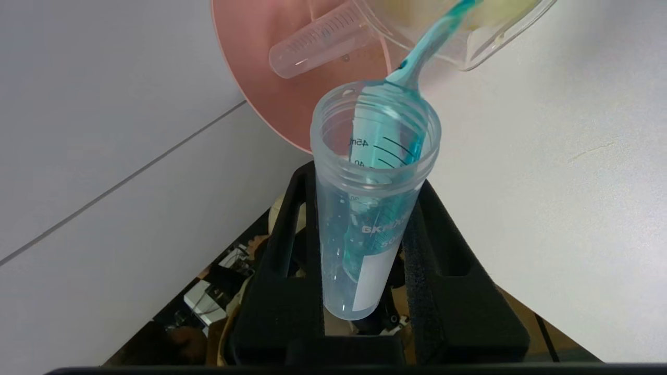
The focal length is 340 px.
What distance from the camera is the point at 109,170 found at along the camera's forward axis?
1.059 feet

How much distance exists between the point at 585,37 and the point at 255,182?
1.733 feet

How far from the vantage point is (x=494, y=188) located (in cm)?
28.1

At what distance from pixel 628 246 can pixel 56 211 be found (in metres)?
0.464

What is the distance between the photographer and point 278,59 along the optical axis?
25.6cm

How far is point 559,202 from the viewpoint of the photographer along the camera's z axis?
0.251m

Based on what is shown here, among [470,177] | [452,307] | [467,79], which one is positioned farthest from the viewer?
[470,177]

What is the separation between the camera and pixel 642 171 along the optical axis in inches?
8.01

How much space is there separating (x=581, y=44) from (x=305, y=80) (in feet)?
0.630

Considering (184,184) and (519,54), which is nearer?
(519,54)

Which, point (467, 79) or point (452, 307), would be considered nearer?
point (452, 307)

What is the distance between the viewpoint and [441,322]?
0.221ft

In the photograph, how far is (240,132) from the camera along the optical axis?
18.73 inches

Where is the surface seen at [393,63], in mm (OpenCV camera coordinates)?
(33, -63, 173)

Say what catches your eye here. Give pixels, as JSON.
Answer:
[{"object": "blue stream", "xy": [430, 46]}, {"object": "empty clear tube", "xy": [318, 44]}]

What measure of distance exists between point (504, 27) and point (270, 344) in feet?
0.373

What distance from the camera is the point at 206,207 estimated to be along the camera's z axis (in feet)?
1.700

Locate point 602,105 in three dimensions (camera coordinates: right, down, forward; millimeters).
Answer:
(161, -47, 196)
